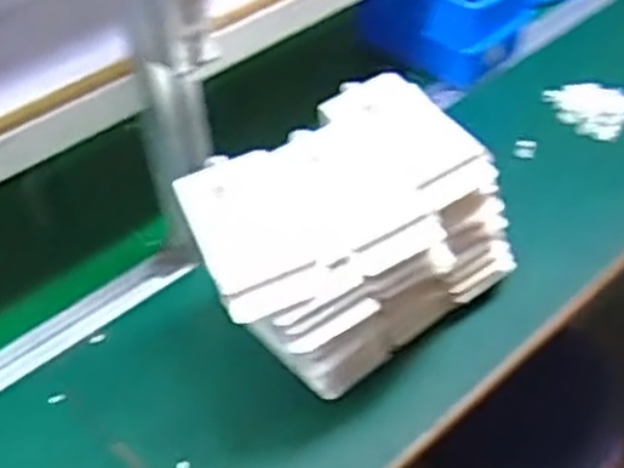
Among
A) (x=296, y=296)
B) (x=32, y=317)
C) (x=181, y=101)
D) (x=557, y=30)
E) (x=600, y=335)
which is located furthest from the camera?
(x=600, y=335)

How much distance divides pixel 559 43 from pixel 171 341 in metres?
0.69

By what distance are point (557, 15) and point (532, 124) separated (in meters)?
0.15

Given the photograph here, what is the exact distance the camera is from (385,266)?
26.93 inches

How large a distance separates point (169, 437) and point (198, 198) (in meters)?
0.21

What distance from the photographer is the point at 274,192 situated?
72.1 centimetres

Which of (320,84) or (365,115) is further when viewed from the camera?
(320,84)

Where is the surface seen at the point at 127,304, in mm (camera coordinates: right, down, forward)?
(-183, 70, 867)

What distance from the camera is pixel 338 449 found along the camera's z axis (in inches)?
29.69

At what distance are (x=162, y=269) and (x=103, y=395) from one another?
15.2cm

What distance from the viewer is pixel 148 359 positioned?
31.53 inches

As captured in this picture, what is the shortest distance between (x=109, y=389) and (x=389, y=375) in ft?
0.83

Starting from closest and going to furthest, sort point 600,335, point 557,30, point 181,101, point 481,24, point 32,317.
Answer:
point 181,101, point 32,317, point 481,24, point 557,30, point 600,335

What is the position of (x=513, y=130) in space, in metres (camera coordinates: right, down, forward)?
(0.284, -0.146, 1.229)

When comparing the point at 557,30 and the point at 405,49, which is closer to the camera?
the point at 405,49

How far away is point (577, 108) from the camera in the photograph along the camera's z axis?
103.1cm

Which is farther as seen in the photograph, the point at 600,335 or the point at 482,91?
the point at 600,335

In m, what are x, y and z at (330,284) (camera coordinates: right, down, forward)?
(0.014, 0.039, 0.670)

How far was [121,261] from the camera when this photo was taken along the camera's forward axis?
889 millimetres

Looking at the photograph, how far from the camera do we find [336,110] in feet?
2.57

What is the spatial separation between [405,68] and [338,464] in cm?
53.8

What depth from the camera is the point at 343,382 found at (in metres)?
0.77

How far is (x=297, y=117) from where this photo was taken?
1131 mm
